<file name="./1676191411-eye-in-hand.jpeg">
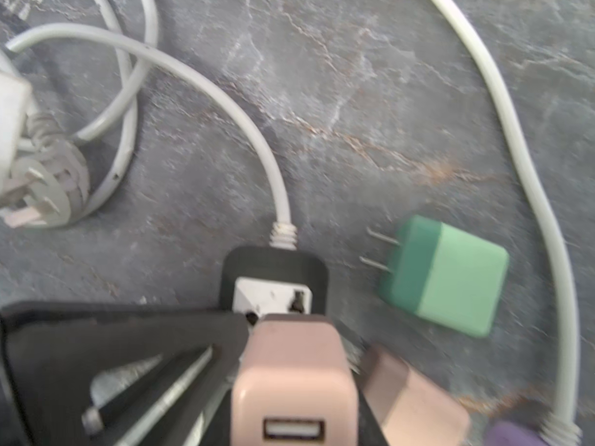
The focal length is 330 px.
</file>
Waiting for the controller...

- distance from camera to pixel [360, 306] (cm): 17.6
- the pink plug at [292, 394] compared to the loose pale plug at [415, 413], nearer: pink plug
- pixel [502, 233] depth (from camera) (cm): 17.7
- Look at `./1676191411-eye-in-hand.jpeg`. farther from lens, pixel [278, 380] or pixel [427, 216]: pixel [427, 216]
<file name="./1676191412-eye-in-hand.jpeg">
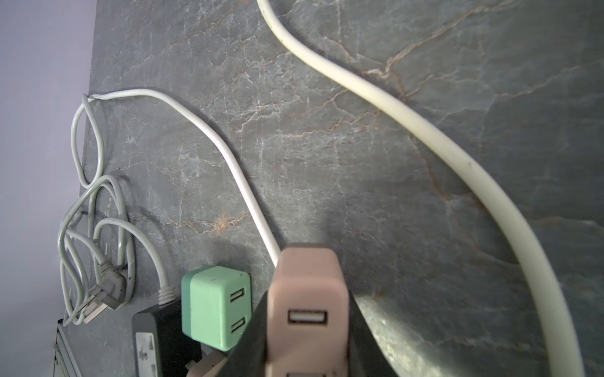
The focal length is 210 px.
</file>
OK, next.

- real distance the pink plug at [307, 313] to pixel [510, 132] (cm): 9.8
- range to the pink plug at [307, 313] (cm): 6.6
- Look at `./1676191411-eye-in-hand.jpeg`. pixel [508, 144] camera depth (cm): 18.1
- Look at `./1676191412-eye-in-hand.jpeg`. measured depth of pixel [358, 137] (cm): 11.4
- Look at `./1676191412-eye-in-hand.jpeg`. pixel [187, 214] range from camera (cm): 20.0
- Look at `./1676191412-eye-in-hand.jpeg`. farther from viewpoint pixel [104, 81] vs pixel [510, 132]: pixel [104, 81]
